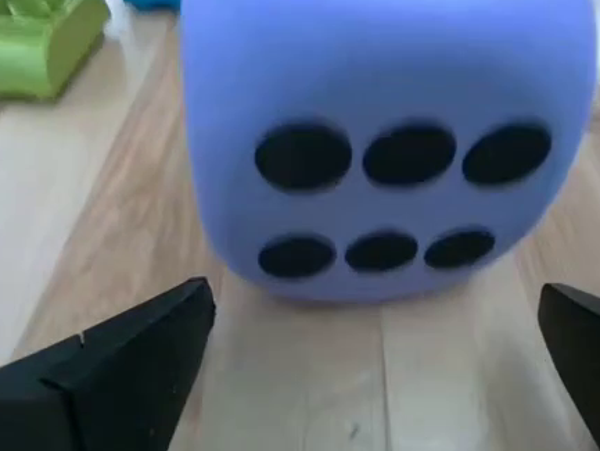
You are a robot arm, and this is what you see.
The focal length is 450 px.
Checking: how far is the point at (6, 303) from my camera right now? Give it in centimetres.
About 12.2 centimeters
Estimate the depth separation of the point at (378, 214) relative to the point at (295, 77). Give it in centimetres.
About 2.2 centimeters
Find the depth of the point at (383, 267). Give it in centimetres.
About 10.5 centimeters
Which is closer to where the photo was taken from, the point at (305, 138) or the point at (305, 310)?
The point at (305, 138)
Estimate the distance that separates the point at (383, 267) and the point at (305, 310). Give it in centimetres.
About 2.8 centimeters
the depth at the point at (286, 85)? Give it in centimetres.
About 6.8 centimeters
What's the as-the-crow-flies distance from the point at (6, 303) to the point at (305, 138)? Give it in centimetres.
About 9.7 centimeters
